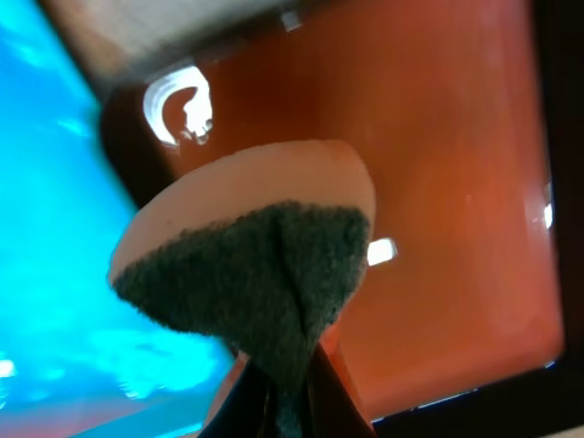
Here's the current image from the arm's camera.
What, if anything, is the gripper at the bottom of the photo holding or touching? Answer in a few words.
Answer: A sponge with a scouring pad
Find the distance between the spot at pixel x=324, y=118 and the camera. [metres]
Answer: 0.19
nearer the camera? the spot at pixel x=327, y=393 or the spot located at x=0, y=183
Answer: spot at pixel x=327, y=393
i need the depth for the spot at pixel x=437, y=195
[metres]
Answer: 0.20
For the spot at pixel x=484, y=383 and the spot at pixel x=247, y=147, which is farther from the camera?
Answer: spot at pixel x=484, y=383
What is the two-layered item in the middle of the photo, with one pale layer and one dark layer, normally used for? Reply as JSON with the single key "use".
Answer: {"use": "scrubbing and cleaning dishes or surfaces"}
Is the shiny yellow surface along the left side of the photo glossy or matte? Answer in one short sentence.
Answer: The surface on the left is glossy, but it is bright blue, not yellow.
